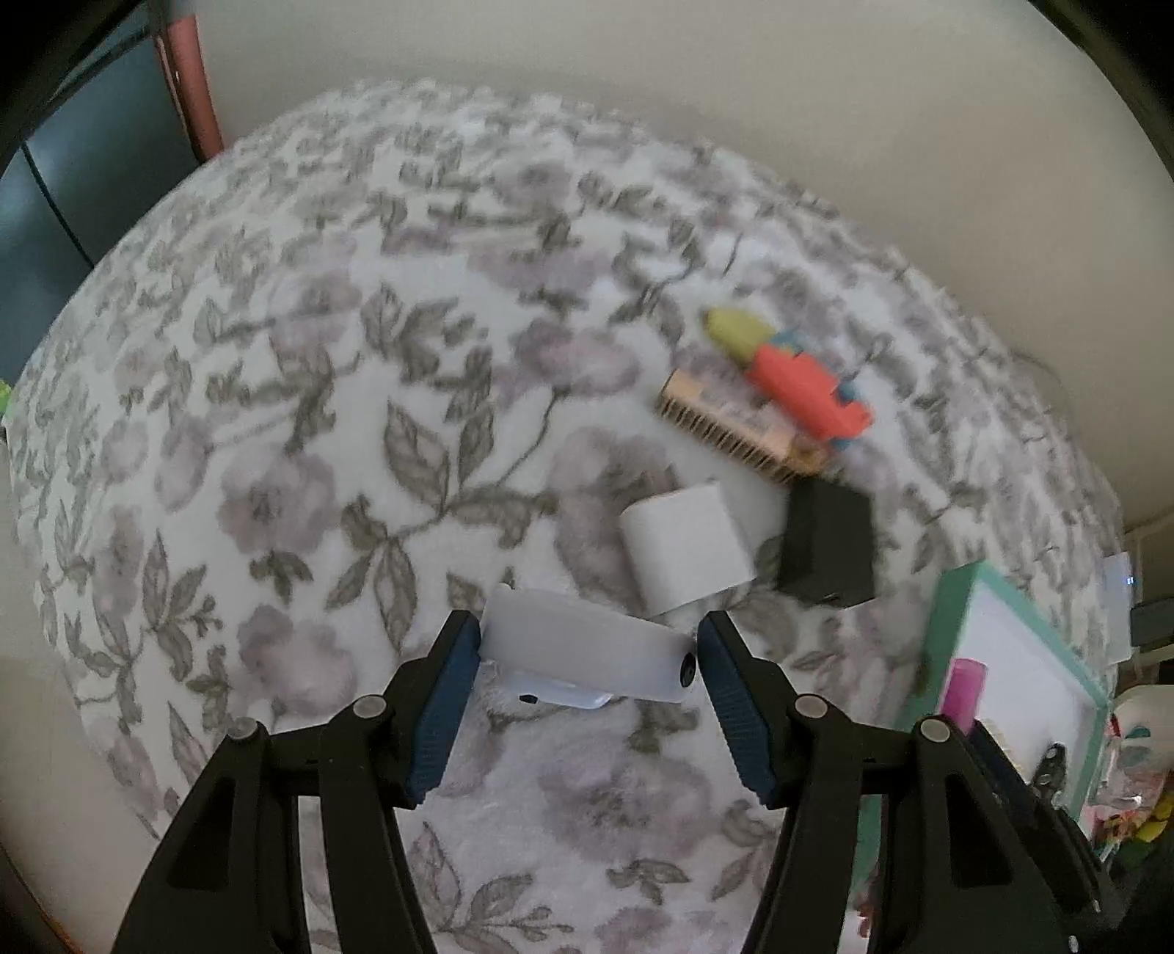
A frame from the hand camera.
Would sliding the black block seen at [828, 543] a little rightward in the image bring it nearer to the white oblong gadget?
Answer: no
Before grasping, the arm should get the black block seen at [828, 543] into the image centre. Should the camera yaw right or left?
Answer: right
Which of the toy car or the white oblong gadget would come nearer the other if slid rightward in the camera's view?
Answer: the white oblong gadget
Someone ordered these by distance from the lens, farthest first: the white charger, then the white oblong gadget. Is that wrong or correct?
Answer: correct
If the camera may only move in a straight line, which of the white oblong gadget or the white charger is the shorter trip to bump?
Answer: the white oblong gadget
